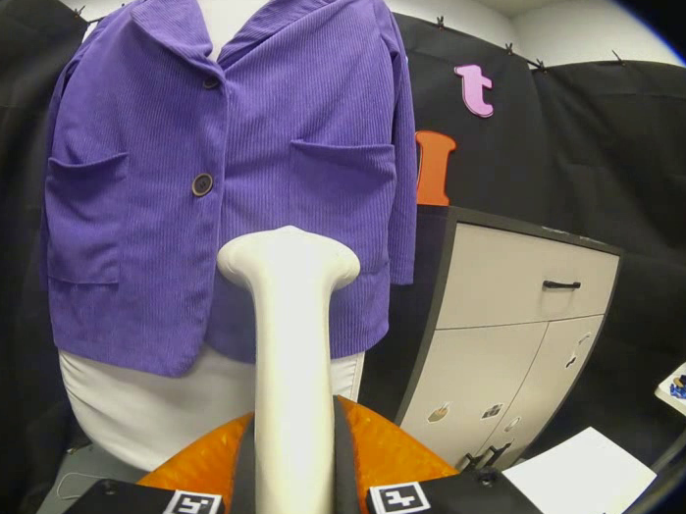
[request] The pale cabinet at [510, 336] vs the purple corduroy jacket at [222, 188]: is the first one farther from the camera?
A: Yes
B: No
[reply] A: Yes
[request] quick check: the white ironing form at [153, 411] or the surface at [395, 388] closer to cam?
A: the surface at [395, 388]
B: the white ironing form at [153, 411]
[reply] B: the white ironing form at [153, 411]
[request] Please tell me the depth of the white garment steamer at [290, 377] as seen from the camera.
A: 113 mm
B: 35 mm
C: 63 mm
[reply] A: 113 mm
[request] Is the surface at [199, 85] nearer the camera than the surface at [303, 455], or is it the reverse?
A: the surface at [303, 455]
B: the surface at [199, 85]
[reply] A: the surface at [303, 455]
[request] Please determine how far apart the purple corduroy jacket at [222, 188] and the white ironing form at [153, 411] are.
A: 170 mm
B: 295 mm
[reply] B: 295 mm
